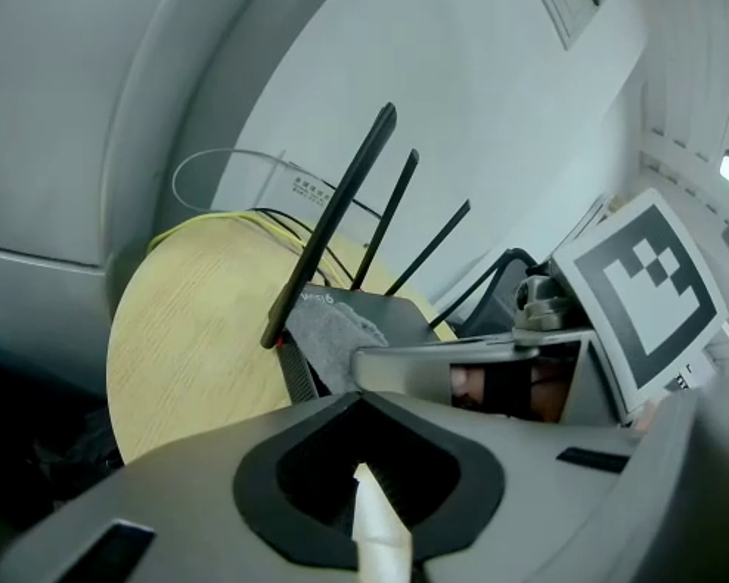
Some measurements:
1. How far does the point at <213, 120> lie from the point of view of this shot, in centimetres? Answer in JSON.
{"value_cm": 35.1}
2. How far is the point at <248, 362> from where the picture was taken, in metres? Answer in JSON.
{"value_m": 0.182}
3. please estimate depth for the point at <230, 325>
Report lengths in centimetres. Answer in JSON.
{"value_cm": 19.4}
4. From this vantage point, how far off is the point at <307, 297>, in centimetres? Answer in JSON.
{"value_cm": 22.4}
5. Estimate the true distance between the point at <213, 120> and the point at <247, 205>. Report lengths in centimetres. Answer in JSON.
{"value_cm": 21.3}
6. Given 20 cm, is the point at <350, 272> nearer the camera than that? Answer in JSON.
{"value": false}
